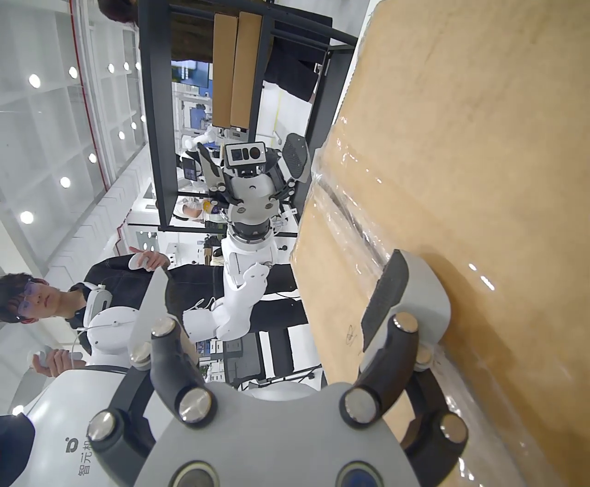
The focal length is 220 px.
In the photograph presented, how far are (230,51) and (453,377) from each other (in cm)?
83.2

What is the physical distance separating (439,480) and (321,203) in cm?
17.4

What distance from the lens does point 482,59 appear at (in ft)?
0.261

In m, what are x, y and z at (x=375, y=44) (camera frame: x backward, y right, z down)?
(-0.137, 0.052, -0.127)

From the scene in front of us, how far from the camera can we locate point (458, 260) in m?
0.089

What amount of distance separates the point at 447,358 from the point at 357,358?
7.1cm

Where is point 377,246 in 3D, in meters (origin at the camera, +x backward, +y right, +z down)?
(-0.134, 0.050, 0.004)

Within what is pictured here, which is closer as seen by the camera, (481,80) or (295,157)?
(481,80)

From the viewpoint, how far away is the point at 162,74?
0.662 metres

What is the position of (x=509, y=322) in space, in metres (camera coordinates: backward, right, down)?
(-0.072, 0.073, 0.028)

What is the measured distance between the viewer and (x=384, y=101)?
12.9 cm

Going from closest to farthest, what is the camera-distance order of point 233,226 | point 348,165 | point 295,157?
point 348,165
point 295,157
point 233,226

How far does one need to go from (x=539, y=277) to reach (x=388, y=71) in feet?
0.422

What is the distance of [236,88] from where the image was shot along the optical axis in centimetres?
66.1

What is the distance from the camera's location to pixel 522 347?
69 millimetres

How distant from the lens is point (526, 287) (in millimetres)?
68

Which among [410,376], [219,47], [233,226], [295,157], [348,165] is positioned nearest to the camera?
[410,376]

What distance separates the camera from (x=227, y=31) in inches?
22.90

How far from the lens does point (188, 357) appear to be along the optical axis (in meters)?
0.070

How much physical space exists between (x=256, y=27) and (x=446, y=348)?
825mm

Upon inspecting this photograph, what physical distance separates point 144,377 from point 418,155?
14.3cm

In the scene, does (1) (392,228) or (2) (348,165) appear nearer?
(1) (392,228)

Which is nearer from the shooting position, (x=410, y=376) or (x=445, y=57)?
(x=410, y=376)
